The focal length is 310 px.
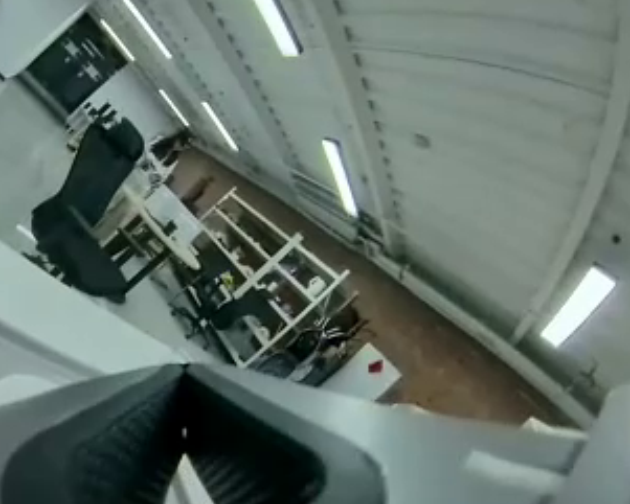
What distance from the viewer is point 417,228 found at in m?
3.433

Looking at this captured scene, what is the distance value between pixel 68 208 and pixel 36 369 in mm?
1012

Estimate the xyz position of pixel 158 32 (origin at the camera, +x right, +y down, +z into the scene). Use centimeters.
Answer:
(-164.8, -261.3, 284.7)

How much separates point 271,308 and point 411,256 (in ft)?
5.552

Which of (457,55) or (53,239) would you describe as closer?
(53,239)

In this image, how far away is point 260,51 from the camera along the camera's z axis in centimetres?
269.8

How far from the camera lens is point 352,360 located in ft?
10.090

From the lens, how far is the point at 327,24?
180.6cm

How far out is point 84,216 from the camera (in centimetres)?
115.5

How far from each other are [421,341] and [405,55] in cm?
268.1

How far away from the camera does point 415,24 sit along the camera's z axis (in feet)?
5.251

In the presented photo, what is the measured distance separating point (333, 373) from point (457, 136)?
220.0cm

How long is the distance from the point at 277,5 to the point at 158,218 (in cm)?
160.2

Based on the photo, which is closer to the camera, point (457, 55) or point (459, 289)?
point (457, 55)

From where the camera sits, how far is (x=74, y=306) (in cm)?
35.9

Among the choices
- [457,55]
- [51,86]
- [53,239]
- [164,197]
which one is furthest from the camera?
[51,86]

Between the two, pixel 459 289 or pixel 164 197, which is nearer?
pixel 164 197

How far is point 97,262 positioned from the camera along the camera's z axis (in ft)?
3.749

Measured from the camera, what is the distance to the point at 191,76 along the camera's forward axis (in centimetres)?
324.7

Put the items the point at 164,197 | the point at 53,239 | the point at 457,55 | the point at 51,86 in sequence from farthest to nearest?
the point at 51,86 > the point at 164,197 > the point at 457,55 > the point at 53,239

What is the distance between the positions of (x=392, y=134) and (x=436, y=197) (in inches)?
25.83

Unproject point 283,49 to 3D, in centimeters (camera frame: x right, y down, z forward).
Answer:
(-13.0, -138.6, 195.1)

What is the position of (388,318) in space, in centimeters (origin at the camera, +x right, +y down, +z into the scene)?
(79.8, 71.4, 358.9)
